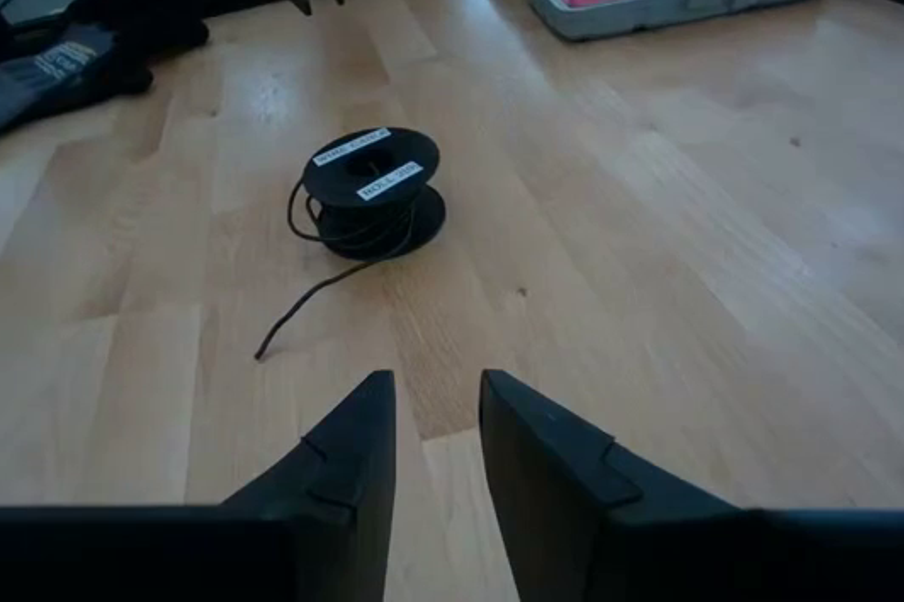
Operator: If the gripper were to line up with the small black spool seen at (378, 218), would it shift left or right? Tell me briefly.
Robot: Left, as far as I can tell.
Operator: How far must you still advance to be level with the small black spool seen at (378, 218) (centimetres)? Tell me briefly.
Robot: Looks like 15.5 centimeters.
